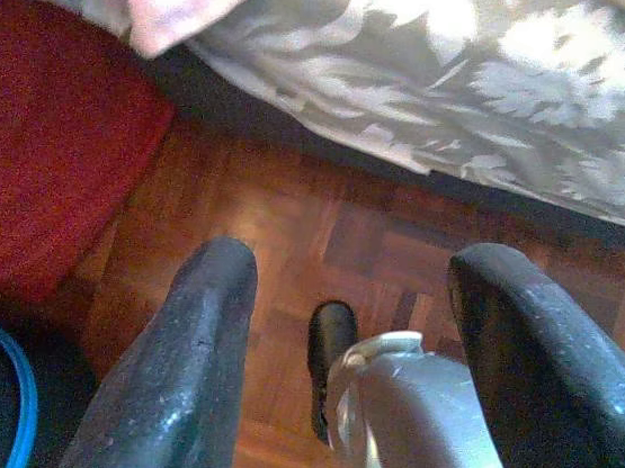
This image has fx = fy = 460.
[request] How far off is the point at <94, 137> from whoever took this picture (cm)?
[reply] Somewhere near 50.8 cm.
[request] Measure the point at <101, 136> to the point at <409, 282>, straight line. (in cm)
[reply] Approximately 44.9 cm.
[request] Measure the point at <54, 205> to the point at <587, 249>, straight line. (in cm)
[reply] Approximately 71.9 cm.
